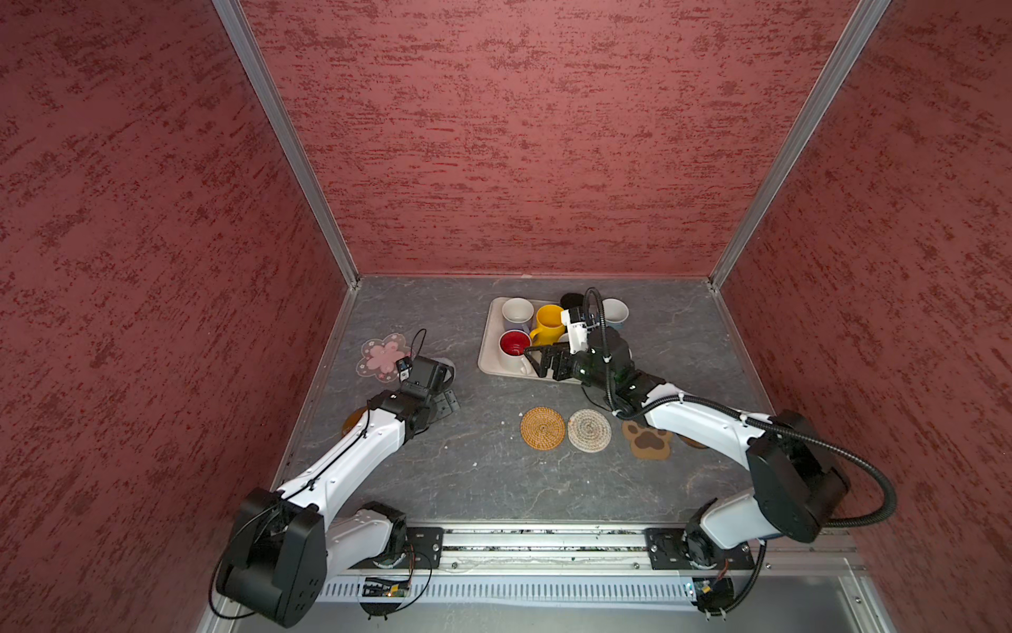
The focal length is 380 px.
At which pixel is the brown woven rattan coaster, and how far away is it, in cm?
(543, 428), 91.8 cm
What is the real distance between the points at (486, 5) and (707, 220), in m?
0.780
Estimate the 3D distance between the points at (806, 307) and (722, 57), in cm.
58.0
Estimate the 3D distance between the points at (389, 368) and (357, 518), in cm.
46.0
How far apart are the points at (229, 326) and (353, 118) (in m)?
0.529
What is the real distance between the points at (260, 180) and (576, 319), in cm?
75.0
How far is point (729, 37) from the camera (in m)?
0.752
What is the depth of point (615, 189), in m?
1.025
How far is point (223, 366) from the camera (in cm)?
73.2
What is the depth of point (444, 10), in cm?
71.6
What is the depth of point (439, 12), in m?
0.722
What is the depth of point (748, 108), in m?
0.860
